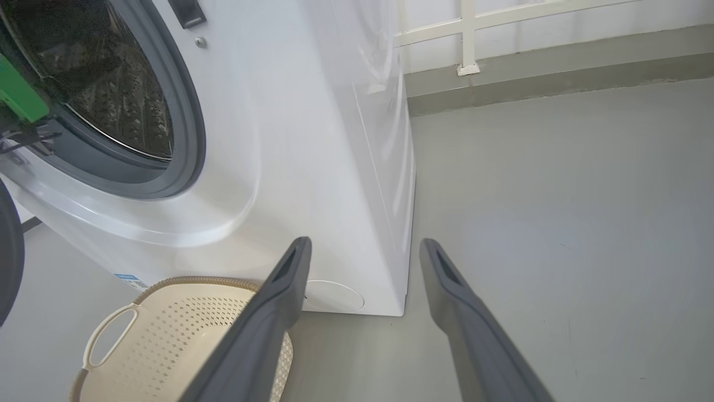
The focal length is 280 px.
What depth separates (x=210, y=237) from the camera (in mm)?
368

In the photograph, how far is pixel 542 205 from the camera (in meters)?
0.53

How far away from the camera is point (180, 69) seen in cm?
22.0

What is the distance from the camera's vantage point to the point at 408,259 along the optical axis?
50.0 cm

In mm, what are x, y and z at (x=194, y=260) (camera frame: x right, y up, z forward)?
(-251, -93, 412)

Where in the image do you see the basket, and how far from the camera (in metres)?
(167, 284), 0.460 metres

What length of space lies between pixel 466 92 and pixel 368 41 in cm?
66.2

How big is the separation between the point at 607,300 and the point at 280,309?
50.3 cm

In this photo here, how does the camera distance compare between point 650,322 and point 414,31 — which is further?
point 414,31

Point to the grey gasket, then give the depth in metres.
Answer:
[189,140], 0.271 metres

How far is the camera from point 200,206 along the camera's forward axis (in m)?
0.35

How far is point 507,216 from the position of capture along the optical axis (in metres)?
0.54

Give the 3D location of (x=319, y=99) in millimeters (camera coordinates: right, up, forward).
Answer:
(-28, 73, 198)

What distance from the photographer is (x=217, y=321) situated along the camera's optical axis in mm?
515

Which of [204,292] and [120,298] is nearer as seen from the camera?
[204,292]

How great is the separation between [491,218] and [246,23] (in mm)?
527

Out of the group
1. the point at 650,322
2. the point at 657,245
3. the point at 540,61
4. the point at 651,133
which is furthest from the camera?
the point at 540,61

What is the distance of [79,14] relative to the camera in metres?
0.44

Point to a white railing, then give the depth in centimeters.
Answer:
(468, 39), 83.9 centimeters

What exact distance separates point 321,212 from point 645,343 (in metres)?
0.45
